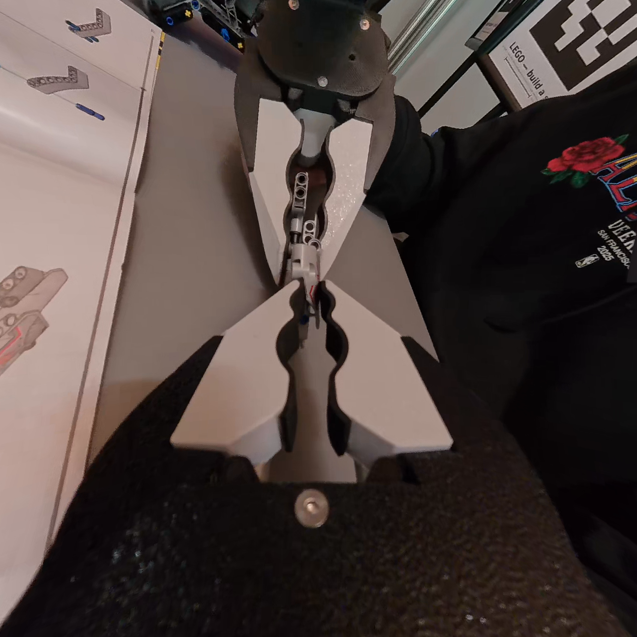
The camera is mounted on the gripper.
I want the one farther from the camera, the point at [566, 124] or the point at [491, 94]. Answer in JSON.

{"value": "point at [491, 94]"}

What's the distance to the point at [145, 493] from the camera position? Answer in inches. Answer in JSON.

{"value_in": 2.2}

Estimate the true distance between the point at [145, 493] and the point at [566, 124]. Answer in inches. Answer in JSON.

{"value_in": 17.5}

